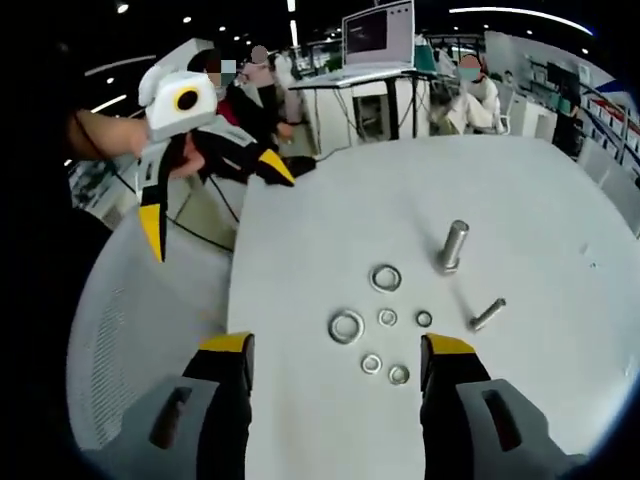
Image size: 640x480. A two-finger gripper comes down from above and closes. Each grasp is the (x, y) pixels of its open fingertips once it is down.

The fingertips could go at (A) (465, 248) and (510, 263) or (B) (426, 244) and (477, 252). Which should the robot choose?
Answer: B

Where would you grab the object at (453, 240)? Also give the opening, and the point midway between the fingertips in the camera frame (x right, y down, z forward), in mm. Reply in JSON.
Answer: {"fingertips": [[427, 239], [477, 254]], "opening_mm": 58, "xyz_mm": [129, 2, 192]}

